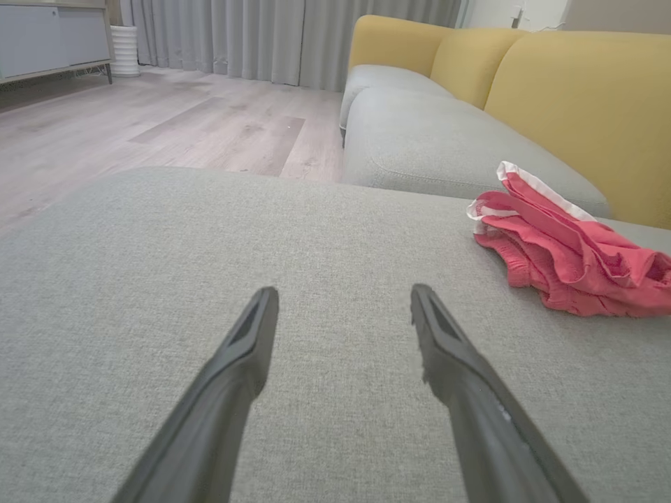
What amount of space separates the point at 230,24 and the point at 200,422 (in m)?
4.034

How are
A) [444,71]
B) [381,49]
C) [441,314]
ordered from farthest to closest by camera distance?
[381,49], [444,71], [441,314]

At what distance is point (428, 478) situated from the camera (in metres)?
0.173

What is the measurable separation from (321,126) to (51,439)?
2.315 m

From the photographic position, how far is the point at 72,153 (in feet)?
4.635

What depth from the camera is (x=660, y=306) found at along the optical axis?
0.843 ft

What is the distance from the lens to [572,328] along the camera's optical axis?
26.5 centimetres

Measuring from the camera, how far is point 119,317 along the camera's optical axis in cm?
23.4

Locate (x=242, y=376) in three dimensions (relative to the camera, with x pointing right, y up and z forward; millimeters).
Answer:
(-21, -28, 76)

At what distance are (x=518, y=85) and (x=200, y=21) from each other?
126.34 inches

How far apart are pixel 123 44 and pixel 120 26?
12.47 inches

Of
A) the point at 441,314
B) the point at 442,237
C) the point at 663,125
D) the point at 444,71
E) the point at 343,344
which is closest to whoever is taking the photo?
the point at 441,314

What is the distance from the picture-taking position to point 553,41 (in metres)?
1.148

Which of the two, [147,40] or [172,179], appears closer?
[172,179]

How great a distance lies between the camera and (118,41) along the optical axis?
8.791ft

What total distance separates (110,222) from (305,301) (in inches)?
8.77

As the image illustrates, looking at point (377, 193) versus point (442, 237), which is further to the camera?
point (377, 193)

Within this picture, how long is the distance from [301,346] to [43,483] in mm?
147

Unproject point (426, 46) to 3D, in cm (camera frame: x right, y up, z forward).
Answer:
(67.7, 153.3, 258.1)

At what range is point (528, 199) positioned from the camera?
0.306 meters

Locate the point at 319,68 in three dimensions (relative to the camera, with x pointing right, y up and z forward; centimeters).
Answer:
(-16.2, 183.9, 351.0)

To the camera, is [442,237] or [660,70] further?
[660,70]

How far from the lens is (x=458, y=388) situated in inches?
2.90
